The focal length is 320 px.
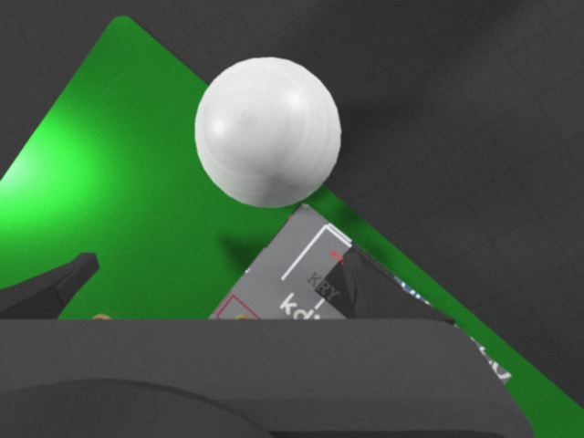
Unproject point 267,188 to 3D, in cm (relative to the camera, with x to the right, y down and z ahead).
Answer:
(-1.0, -1.2, 12.8)

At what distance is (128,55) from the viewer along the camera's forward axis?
0.199 metres

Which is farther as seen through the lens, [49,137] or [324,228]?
[49,137]

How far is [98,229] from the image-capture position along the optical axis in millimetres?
205

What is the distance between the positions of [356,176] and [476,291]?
0.087 metres

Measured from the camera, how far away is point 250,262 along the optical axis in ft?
0.610

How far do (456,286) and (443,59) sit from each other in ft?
0.392

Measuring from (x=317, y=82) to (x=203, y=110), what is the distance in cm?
4.8

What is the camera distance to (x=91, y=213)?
0.674 ft

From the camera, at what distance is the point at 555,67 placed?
0.514ft

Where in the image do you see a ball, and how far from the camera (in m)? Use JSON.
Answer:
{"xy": [267, 132], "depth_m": 0.116}

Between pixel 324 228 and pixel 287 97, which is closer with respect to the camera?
pixel 287 97

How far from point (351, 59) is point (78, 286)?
170mm

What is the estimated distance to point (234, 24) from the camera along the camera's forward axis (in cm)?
18.7

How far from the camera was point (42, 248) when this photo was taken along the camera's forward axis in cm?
21.3

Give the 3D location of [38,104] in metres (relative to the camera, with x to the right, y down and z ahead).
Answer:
(-0.172, -0.078, 0.214)

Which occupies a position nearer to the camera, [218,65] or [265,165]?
[265,165]

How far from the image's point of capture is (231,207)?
188 mm
